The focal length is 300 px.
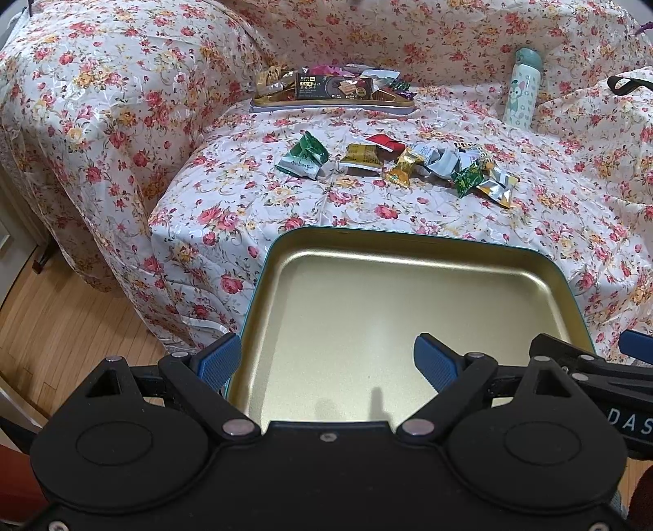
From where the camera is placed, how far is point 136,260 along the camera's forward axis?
14.41 inches

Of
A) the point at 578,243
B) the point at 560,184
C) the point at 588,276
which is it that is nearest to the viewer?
the point at 588,276

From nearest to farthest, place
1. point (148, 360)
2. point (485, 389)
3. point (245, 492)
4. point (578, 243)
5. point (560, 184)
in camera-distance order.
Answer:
point (245, 492) < point (485, 389) < point (578, 243) < point (560, 184) < point (148, 360)

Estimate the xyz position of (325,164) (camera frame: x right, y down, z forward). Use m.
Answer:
(-0.006, -0.136, 0.390)

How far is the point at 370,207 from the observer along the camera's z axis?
0.334 meters

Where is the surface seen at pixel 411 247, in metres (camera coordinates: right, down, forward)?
(0.082, -0.019, 0.298)

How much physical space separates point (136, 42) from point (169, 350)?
57.9 cm

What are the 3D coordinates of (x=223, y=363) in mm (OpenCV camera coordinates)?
(-43, 39, 113)

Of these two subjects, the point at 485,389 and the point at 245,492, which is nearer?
the point at 245,492

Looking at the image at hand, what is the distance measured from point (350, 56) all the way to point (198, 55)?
338 millimetres

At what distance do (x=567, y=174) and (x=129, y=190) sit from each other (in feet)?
2.330

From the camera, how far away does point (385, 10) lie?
0.433 m

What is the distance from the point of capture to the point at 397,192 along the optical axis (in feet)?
1.158

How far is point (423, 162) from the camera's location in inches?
14.10

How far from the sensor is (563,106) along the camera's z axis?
43.5cm

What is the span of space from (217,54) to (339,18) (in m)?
0.253

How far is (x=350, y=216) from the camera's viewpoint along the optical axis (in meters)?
0.323

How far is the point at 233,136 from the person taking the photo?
42.2 cm

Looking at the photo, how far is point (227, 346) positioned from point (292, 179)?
28.7 cm

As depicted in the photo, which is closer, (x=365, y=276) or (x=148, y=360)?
(x=365, y=276)

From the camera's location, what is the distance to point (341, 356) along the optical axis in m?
0.242

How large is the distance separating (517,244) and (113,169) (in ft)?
1.645
